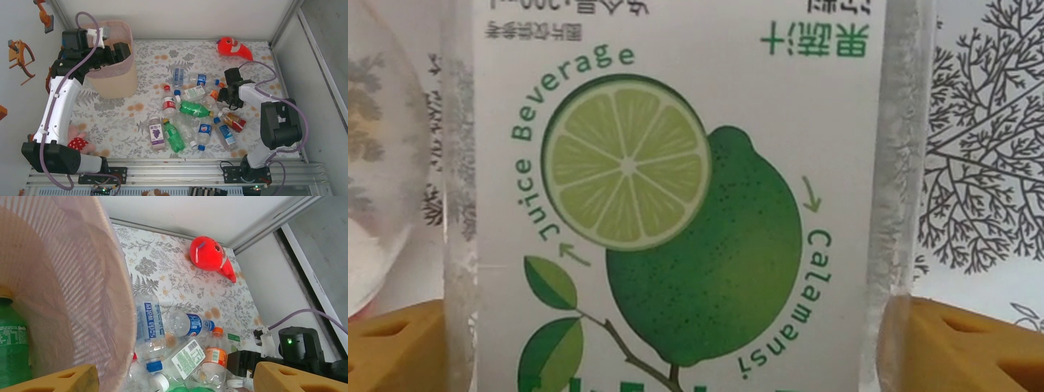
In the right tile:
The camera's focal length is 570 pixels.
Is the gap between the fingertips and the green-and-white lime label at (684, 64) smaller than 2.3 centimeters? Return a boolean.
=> false
